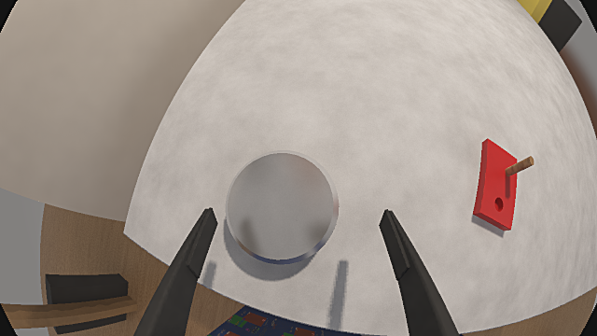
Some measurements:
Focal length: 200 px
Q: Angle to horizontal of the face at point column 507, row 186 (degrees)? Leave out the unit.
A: 0
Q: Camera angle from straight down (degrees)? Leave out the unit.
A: 19
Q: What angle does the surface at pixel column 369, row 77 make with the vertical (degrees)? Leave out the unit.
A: 90
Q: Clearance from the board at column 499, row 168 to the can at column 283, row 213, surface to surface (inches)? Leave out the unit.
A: 5.6
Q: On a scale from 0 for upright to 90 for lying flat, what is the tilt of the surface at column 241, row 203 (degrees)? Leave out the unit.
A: 90
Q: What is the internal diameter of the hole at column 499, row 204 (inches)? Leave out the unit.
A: 0.6
